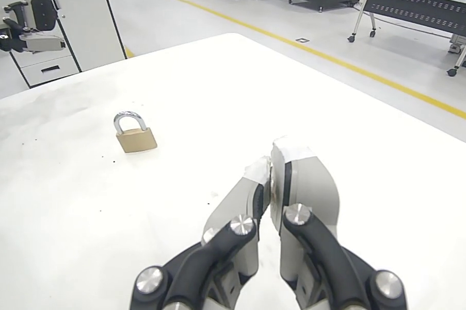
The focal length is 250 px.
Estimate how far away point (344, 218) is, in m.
0.26
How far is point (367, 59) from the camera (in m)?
2.39
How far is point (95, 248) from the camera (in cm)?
23.7
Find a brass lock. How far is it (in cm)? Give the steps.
Pixel: (139, 139)
Edge pixels: (118, 140), (146, 125)
Span in pixels = sqrt((146 - 118)**2 + (140 - 125)**2) = 32 px
Real span ~ 4.4 cm
Depth = focal length * real span / span in pixels = 250 * 4.4 / 32 = 34.4 cm
